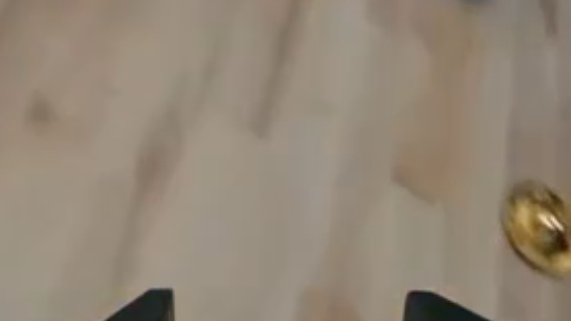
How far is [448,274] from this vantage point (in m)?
0.454

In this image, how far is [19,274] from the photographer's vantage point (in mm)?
323

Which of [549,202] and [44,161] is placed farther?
[549,202]

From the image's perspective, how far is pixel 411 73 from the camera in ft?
1.715

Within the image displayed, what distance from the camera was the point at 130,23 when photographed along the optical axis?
42.1 cm

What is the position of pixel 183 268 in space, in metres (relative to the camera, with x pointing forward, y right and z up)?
(0.366, -0.057, -0.060)

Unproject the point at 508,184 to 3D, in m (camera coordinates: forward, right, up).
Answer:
(0.518, 0.167, -0.019)

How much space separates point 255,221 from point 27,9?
7.32 inches

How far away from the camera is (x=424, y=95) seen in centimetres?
51.7

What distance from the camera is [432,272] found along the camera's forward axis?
44.7 cm

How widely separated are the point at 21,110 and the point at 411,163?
266 mm

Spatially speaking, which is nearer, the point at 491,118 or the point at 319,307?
the point at 319,307

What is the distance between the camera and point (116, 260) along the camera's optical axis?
350 millimetres

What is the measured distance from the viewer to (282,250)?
401 millimetres

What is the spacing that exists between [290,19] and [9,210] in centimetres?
24.7

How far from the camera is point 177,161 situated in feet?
1.291

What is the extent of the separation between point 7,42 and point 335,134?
21.8 centimetres

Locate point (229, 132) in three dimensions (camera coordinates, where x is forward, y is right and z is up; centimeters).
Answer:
(42.0, -3.6, 1.7)

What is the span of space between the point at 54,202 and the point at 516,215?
0.328 meters

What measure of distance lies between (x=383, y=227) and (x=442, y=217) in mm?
54
